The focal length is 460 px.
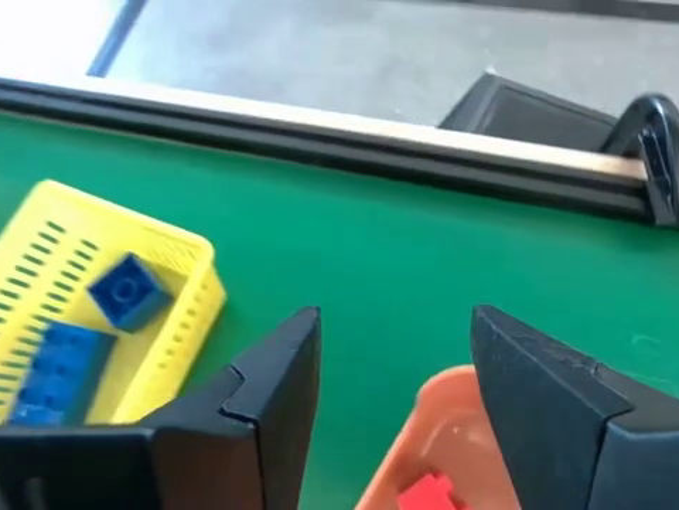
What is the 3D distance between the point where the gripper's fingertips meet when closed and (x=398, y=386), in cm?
15.0

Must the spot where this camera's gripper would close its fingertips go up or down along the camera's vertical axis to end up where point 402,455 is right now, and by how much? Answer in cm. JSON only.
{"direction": "down", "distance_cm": 7.2}

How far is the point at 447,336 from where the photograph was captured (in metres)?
0.254

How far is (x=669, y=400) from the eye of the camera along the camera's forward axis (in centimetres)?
6.1

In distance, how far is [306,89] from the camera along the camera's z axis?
58.58 inches

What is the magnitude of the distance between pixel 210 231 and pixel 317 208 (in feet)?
0.233

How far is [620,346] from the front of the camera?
0.778 ft

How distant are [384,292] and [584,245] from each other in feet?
0.393

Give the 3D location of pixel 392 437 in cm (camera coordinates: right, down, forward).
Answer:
(2.8, 9.5, 24.0)

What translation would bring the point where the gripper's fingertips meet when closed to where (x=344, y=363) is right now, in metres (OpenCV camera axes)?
(-0.013, 0.042, 0.149)

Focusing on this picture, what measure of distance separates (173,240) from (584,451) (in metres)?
0.219

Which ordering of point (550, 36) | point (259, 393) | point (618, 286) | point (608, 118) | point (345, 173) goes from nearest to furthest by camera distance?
point (259, 393) → point (618, 286) → point (345, 173) → point (608, 118) → point (550, 36)

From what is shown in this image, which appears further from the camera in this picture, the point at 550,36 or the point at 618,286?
the point at 550,36

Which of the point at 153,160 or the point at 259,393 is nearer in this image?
the point at 259,393

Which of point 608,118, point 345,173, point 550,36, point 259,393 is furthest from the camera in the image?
point 550,36

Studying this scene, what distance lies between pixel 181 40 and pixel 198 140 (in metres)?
1.565

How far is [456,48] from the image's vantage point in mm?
1455

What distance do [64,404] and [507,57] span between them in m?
1.506

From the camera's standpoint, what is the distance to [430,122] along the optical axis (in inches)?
53.64

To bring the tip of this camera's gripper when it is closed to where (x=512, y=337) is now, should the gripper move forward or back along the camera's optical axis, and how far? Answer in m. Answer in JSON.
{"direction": "back", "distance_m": 0.025}

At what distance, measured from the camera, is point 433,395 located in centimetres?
19.7

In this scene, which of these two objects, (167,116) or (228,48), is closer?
(167,116)

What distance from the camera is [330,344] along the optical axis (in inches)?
10.33

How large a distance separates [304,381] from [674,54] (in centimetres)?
168.7

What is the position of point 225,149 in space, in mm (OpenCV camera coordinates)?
(-78, -73, 323)

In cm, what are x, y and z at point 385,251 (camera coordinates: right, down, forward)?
(2.8, -0.2, 27.8)

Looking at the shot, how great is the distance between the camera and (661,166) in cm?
24.4
